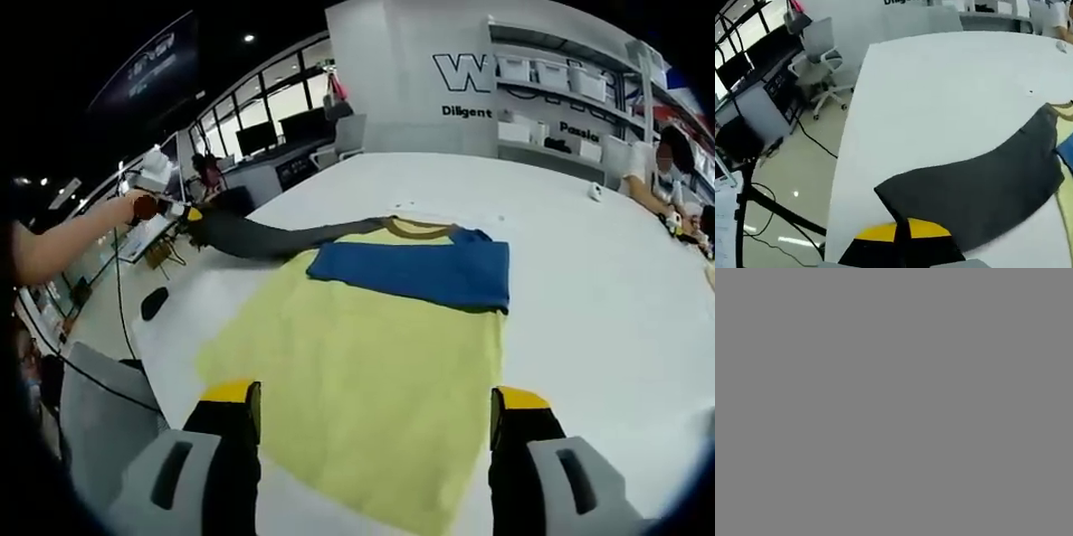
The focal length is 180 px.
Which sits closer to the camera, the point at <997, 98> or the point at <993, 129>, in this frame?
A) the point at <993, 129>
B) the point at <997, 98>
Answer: A
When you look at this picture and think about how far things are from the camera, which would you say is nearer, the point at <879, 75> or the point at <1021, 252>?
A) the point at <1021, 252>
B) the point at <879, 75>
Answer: A
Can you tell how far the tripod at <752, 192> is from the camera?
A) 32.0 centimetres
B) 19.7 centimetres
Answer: A
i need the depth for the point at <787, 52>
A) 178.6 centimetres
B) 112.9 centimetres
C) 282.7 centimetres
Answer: A
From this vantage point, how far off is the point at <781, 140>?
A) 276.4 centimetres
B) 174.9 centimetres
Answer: B
